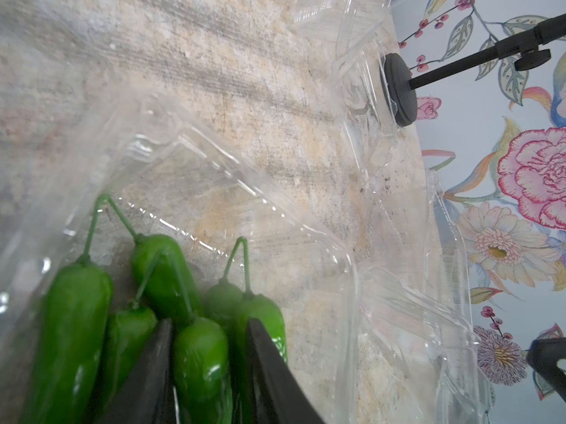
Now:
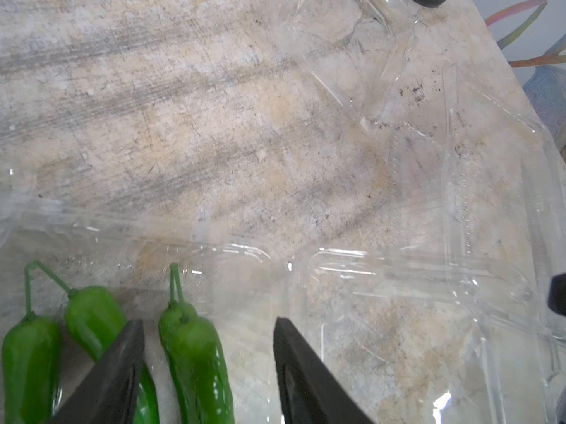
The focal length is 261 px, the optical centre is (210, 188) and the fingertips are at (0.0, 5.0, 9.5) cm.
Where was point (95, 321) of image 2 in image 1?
[167, 270]
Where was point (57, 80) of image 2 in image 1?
[163, 26]
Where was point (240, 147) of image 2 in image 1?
[284, 167]
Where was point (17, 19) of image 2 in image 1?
out of view
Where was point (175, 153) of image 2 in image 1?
[240, 148]
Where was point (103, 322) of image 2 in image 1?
[176, 273]
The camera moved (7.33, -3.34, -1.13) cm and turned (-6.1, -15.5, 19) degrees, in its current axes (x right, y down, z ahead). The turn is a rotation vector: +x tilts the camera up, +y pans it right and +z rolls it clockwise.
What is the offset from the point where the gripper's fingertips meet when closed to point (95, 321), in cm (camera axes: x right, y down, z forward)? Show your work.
Match in image 1: (167, 270)
Lens distortion: small
With the camera's turn undone = (167, 270) rotated by (6.1, 15.5, -19) degrees = (261, 239)
Parallax in x = 261 − 95 = 166 px
Pixels from centre = 261 − 210 = 51 px
Depth = (focal length × move right − pixels from centre × move ahead) ÷ parallax = (261 × 7.33 − 51 × (-1.13)) ÷ 166 = (1913.13 − (-57.63)) ÷ 166 = 1970.76 ÷ 166 = 11.9 cm
Right of the camera ≈ -5.3 cm
Down from the camera ≈ 5.7 cm
From the fingertips = (right, down, depth) − fingertips = (-5.3, 5.7, 11.9) − (0.0, 5.0, 9.5) = (-5.3, 0.7, 2.4) cm
If I closed now, would that point be between the fingertips? no
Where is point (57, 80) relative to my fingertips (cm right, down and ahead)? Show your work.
Match in image 1: (163, 26)
Lens distortion: small
With the camera's turn undone = (163, 26) rotated by (6.1, 15.5, -19) degrees = (176, 7)
Parallax in x = 176 − 57 = 119 px
Pixels from centre = 176 − 210 = -34 px
Depth = (focal length × move right − pixels from centre × move ahead) ÷ parallax = (261 × 7.33 − (-34) × (-1.13)) ÷ 119 = (1913.13 − 38.42) ÷ 119 = 1874.71 ÷ 119 = 15.8 cm
Right of the camera ≈ -9.3 cm
Down from the camera ≈ -6.1 cm
From the fingertips = (right, down, depth) − fingertips = (-9.3, -6.1, 15.8) − (0.0, 5.0, 9.5) = (-9.3, -11.1, 6.3) cm
If I closed now, would that point be between the fingertips? no
